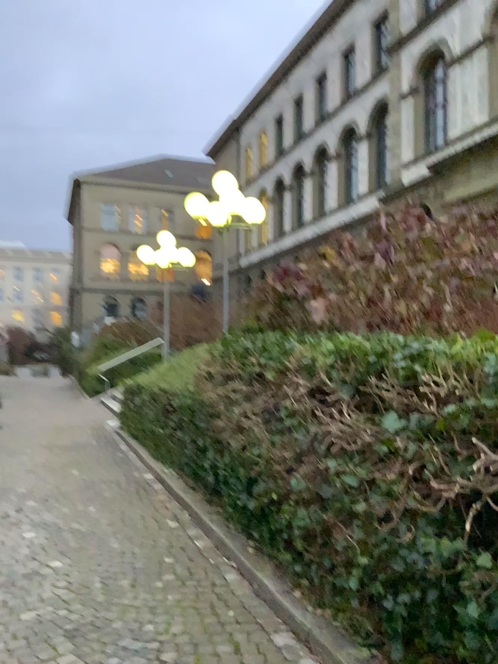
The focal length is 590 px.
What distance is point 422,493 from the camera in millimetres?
2495

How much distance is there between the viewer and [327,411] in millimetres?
3234

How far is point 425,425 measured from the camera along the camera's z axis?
2.48 meters

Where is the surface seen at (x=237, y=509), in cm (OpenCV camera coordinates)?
(-8, 128, 427)

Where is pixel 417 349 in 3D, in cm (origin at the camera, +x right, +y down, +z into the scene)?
(77, 8, 270)

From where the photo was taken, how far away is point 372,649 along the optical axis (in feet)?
8.72

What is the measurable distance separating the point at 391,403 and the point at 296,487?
2.86 ft

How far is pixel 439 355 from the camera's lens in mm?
2554

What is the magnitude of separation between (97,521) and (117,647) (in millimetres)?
2035

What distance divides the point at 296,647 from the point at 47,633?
1.32 meters

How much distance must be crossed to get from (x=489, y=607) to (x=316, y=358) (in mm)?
1714

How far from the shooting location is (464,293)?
142 inches

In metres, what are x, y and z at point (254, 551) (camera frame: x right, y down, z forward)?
(0.04, 1.50, 4.04)

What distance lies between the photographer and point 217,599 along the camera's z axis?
352 centimetres

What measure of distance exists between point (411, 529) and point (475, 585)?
343 mm

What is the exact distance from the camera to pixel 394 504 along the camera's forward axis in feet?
8.43

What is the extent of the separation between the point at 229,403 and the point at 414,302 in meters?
1.72

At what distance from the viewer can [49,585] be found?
12.3ft
